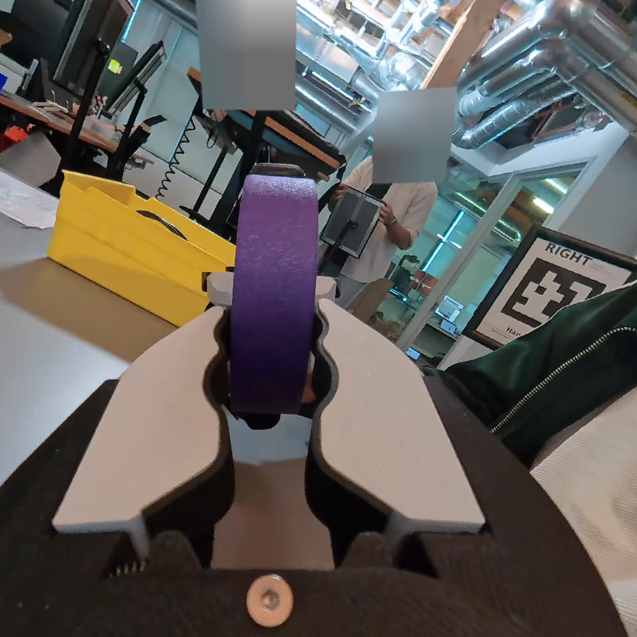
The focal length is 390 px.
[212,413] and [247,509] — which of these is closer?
[212,413]

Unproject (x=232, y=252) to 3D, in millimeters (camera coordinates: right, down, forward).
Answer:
(-147, -108, 637)

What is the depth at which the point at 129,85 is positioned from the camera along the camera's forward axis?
141.1 cm

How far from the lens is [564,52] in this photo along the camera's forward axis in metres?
2.433

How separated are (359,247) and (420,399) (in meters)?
2.073

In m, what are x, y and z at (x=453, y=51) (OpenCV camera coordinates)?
(0.884, -1.796, 2.846)

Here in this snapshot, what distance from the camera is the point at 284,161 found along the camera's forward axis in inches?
83.64

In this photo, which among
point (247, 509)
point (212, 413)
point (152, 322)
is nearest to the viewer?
point (212, 413)

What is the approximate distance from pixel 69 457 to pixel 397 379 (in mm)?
72

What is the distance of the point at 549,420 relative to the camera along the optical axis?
379mm

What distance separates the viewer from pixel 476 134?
3915 millimetres

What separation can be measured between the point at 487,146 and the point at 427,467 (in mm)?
5003

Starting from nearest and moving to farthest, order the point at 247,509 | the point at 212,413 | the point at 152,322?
the point at 212,413
the point at 247,509
the point at 152,322

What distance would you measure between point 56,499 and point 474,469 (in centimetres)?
7.4

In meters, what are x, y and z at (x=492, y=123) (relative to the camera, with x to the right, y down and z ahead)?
(1.494, -1.702, 3.714)

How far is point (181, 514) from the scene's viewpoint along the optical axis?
0.209 feet

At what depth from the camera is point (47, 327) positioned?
308 mm

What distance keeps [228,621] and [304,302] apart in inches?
3.27

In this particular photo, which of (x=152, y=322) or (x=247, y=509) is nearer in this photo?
(x=247, y=509)

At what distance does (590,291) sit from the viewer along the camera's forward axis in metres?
0.957

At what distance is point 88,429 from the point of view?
74 mm

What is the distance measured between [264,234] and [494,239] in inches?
203.17
